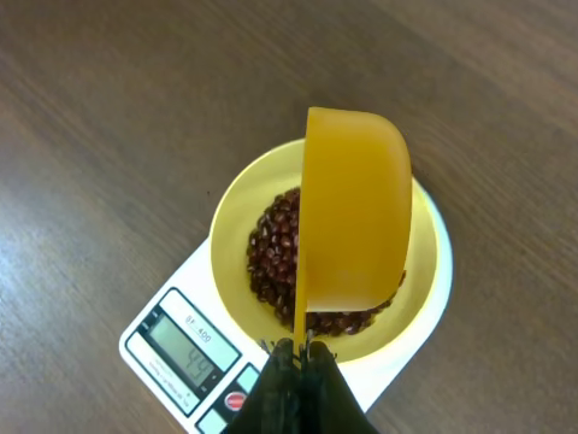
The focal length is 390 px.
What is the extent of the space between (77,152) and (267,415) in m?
0.338

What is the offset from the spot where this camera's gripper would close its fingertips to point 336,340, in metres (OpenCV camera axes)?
(0.023, 0.035, 0.125)

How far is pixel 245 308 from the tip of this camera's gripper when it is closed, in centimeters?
12.6

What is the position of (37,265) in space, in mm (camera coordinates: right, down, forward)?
(-198, 39, 316)

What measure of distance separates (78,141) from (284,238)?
21.6 centimetres

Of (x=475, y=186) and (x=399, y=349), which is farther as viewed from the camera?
(x=475, y=186)

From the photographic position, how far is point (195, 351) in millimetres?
262

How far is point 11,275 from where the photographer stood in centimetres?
31.7

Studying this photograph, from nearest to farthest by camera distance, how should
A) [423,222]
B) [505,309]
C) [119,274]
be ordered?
1. [423,222]
2. [505,309]
3. [119,274]

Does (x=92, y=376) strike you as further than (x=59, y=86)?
No

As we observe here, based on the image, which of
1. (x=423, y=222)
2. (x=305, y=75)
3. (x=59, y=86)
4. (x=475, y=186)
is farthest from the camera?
(x=59, y=86)

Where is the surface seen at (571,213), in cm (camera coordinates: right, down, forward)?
(20.2, -0.2, 26.9)

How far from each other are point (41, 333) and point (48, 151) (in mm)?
150

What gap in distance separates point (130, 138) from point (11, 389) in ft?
0.688

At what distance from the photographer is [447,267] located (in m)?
0.245

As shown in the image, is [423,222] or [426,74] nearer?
[423,222]

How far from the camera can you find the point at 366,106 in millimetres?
311

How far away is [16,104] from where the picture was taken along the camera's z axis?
0.358 m

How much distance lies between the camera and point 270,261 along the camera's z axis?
241 mm

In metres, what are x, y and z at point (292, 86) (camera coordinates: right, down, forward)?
(0.003, -0.109, 0.325)

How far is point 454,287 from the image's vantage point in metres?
0.268

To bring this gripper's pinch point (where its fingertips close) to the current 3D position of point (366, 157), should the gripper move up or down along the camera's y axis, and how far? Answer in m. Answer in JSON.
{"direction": "up", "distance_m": 0.052}

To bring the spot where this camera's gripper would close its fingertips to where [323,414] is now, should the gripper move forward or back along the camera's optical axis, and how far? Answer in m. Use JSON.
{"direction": "back", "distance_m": 0.033}

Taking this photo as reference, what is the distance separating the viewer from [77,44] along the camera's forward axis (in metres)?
0.366

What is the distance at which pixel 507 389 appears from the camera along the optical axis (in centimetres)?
24.8

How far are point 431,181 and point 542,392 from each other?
15.8 cm

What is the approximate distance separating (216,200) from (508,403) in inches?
9.76
